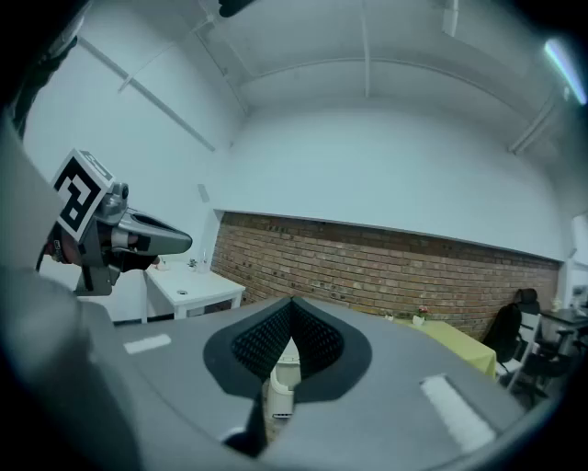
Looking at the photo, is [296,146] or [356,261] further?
[296,146]

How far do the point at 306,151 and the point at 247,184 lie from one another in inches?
27.10

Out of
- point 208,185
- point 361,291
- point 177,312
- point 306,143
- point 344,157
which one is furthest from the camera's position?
point 208,185

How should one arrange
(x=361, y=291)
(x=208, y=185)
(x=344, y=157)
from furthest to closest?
1. (x=208, y=185)
2. (x=344, y=157)
3. (x=361, y=291)

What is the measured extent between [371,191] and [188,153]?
1.852 m

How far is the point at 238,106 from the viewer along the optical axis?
157.5 centimetres

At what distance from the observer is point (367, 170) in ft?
3.315

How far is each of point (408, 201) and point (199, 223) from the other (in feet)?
6.673

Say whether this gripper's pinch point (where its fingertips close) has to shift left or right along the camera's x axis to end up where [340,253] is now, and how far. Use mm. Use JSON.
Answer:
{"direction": "right", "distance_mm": 397}

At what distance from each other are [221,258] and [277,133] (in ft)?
5.194

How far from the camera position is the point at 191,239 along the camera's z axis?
170 mm

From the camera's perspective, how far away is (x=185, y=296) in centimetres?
61.8

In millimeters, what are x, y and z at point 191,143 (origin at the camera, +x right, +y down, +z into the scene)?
(-1128, -964, 1198)

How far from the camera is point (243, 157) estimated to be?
4.984 ft

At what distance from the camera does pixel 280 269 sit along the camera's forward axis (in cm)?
122.7

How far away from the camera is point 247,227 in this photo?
1.450 metres

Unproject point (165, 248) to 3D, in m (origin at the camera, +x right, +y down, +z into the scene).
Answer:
(-0.163, 0.024, 0.141)

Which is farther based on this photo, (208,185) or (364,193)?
(208,185)

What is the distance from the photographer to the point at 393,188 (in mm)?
915

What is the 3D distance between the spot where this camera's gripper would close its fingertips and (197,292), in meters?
0.919

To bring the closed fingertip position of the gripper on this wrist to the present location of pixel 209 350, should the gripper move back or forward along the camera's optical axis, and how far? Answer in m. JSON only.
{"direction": "back", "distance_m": 0.063}

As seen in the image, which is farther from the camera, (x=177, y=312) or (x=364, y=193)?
(x=364, y=193)

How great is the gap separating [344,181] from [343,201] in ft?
0.568

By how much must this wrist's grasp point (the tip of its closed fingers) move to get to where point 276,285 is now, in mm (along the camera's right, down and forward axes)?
(-144, 450, 1101)

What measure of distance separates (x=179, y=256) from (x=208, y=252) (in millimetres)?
332

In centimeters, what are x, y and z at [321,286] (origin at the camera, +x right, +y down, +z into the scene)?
(23.4, 46.2, 108.2)

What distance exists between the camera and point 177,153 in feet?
3.588
